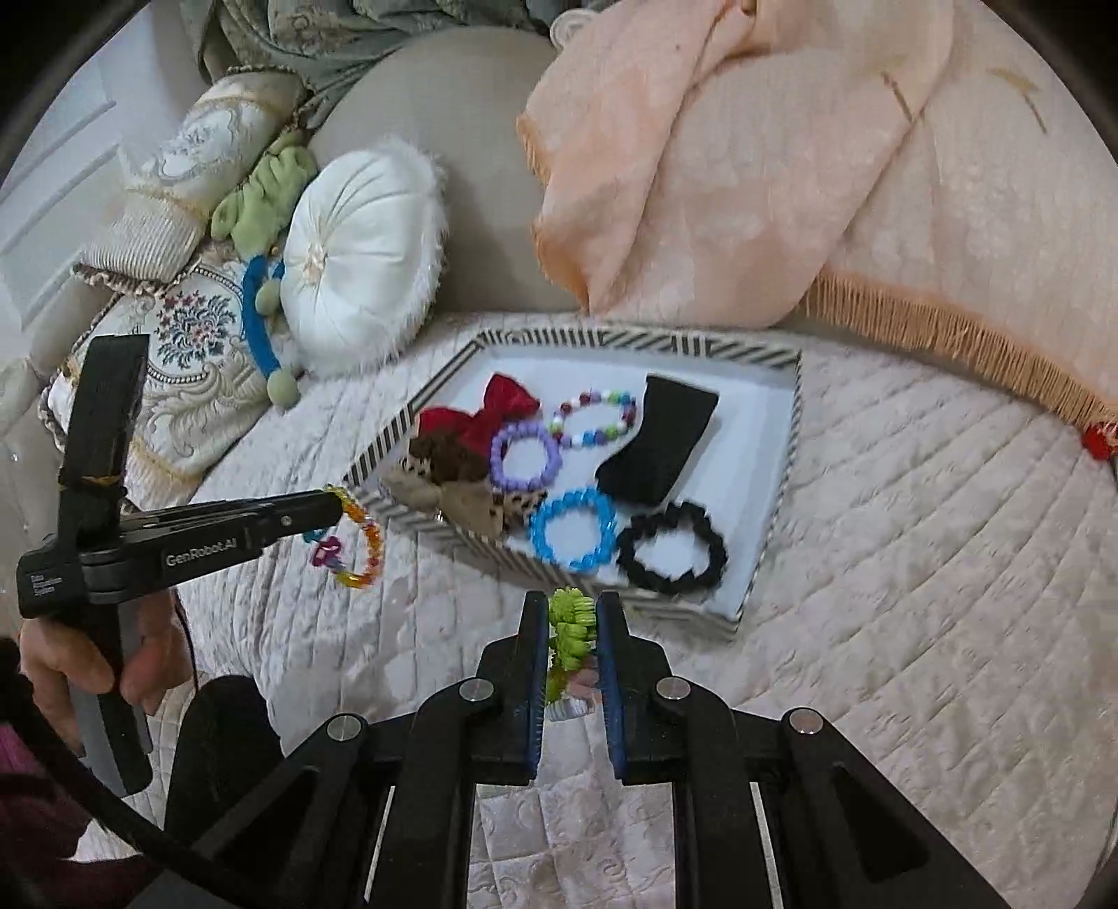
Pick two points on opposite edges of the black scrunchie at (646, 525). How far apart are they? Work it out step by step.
Actual size ~ 6.2 cm
Opposite edges: (618, 562), (723, 539)
Size in pixels = sqrt((723 - 618)**2 + (562 - 539)**2) = 107 px
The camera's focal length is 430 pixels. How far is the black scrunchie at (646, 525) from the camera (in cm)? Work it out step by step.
Distance = focal length * actual size / size in pixels = 430 * 6.2 / 107 = 24.9 cm
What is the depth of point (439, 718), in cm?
6.9
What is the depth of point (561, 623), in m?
0.12
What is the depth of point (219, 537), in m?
0.12
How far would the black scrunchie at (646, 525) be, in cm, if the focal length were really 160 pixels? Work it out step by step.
Distance = focal length * actual size / size in pixels = 160 * 6.2 / 107 = 9.3 cm
